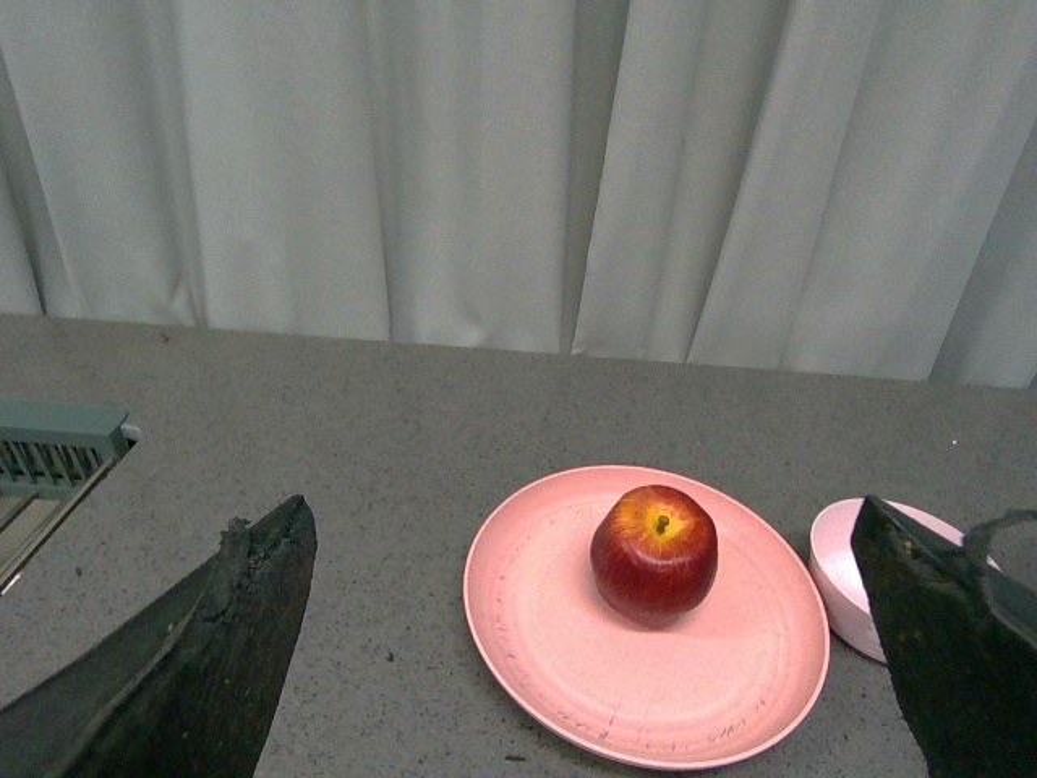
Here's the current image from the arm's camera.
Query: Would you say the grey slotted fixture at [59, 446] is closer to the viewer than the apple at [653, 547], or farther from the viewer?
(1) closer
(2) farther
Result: (2) farther
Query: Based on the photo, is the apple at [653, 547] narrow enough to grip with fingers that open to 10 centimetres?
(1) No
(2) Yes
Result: (2) Yes
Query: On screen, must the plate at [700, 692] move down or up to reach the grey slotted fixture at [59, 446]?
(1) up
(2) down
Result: (1) up
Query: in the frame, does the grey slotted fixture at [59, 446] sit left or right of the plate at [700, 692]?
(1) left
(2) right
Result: (1) left
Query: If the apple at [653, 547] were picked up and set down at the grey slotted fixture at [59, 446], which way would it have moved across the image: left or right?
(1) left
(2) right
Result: (1) left
